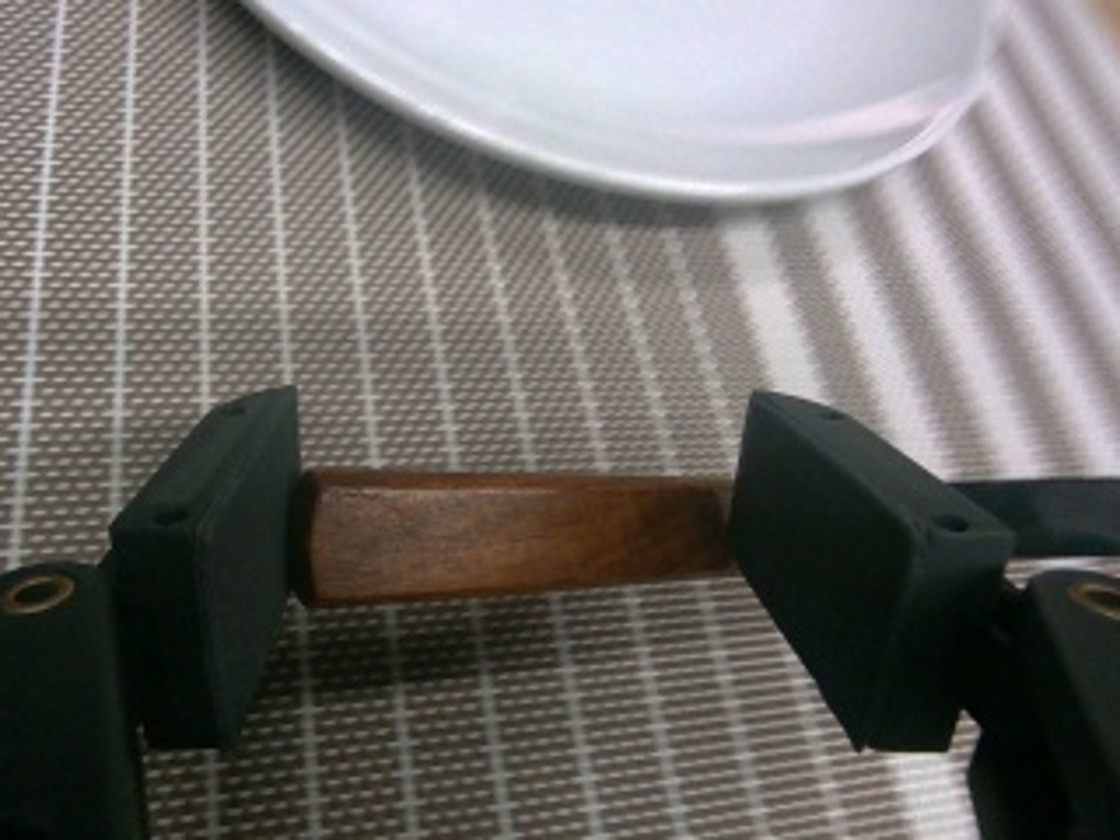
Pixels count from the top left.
The distance between the camera and the white plate comes out to 17 centimeters.
A straight line from the wooden handle at (418, 533) to the white plate at (694, 99) would be 12 centimeters long.
